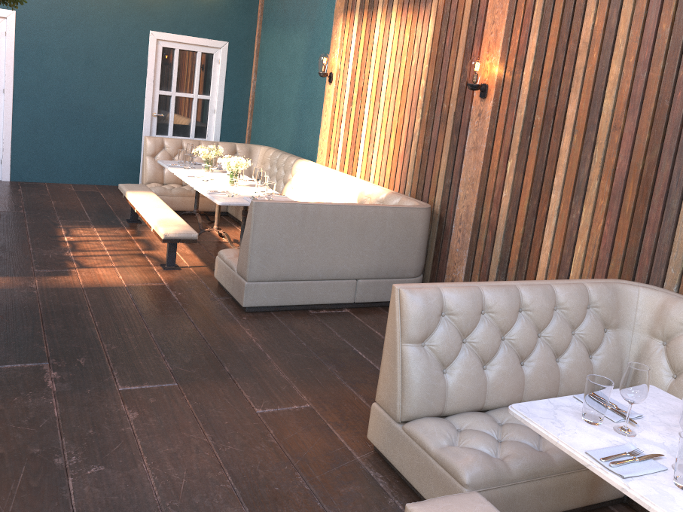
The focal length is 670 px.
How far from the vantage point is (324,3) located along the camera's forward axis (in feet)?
25.6

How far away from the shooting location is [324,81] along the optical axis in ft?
25.6

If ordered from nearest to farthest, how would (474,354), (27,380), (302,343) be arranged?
(474,354)
(27,380)
(302,343)

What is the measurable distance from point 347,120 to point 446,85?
1774 mm

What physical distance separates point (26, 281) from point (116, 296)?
0.72 m

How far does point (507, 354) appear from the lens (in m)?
3.33

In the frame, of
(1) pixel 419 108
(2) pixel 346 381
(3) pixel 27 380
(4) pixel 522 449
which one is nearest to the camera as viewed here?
(4) pixel 522 449

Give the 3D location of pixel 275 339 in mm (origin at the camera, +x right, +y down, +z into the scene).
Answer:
(-450, 567, 4599)

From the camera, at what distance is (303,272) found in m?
5.13

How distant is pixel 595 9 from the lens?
4.23 metres

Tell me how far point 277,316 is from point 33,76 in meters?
5.73

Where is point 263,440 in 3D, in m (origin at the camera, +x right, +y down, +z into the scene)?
(-0.38, 0.90, 3.32)

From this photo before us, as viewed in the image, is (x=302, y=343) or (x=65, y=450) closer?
(x=65, y=450)

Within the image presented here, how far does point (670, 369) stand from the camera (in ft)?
11.6

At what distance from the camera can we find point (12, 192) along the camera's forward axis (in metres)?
8.11

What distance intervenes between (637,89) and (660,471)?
259cm

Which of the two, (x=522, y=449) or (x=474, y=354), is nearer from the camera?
(x=522, y=449)

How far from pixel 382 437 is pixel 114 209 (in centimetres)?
566

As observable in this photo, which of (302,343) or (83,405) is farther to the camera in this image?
(302,343)

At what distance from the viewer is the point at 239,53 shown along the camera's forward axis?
31.7 feet

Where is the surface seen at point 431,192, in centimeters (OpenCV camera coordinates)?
(78, -56, 583)

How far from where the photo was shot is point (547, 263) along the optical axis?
15.2ft

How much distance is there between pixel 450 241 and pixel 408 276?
46 cm
